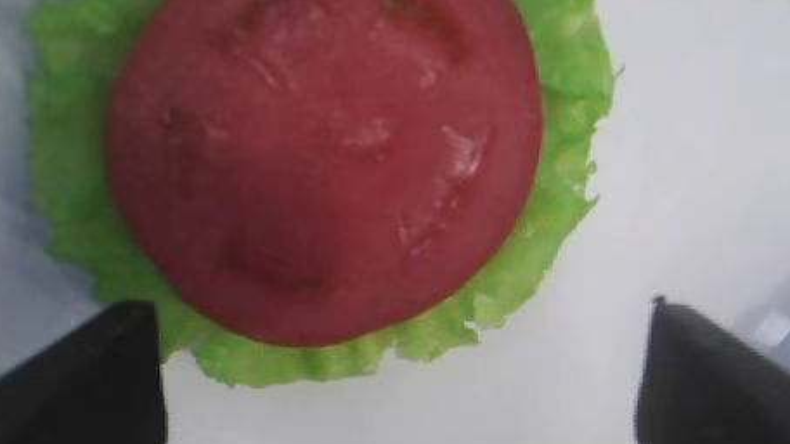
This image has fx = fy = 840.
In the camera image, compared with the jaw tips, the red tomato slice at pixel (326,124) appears higher.
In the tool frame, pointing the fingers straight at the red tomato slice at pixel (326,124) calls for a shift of 0.014 m to the left and 0.023 m up.
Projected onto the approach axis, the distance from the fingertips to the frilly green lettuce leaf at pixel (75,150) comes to 0.035 m.
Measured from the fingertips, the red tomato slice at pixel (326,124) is 0.052 m away.
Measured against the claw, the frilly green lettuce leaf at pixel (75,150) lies left.
